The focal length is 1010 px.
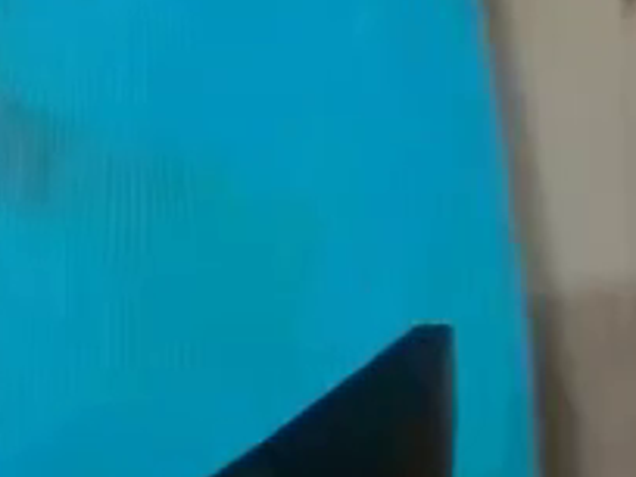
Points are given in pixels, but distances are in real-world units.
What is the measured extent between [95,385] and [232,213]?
3.9 cm

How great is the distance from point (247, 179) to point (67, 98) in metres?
0.050

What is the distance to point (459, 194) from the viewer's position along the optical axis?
0.166 meters

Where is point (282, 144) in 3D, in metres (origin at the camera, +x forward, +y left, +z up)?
(0.187, 0.006, 0.017)

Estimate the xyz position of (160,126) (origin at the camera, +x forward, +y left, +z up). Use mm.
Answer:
(201, 29, 22)

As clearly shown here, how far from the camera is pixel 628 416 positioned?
14.3 centimetres

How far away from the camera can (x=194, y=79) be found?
0.201 meters

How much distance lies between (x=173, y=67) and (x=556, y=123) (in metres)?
0.080

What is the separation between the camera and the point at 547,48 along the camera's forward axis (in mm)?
168

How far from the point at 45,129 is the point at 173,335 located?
0.058 metres

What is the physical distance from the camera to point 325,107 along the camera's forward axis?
184 millimetres

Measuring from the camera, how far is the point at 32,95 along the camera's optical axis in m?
0.221

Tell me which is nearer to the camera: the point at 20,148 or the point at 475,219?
the point at 475,219

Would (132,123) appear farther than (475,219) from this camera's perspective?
Yes

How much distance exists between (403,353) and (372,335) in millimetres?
69

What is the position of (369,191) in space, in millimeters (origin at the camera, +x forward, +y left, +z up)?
(174, -9, 8)

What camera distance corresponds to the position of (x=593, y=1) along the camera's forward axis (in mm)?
166

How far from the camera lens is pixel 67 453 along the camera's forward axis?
0.189 meters

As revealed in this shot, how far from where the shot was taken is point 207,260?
186mm

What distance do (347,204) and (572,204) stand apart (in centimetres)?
3.9
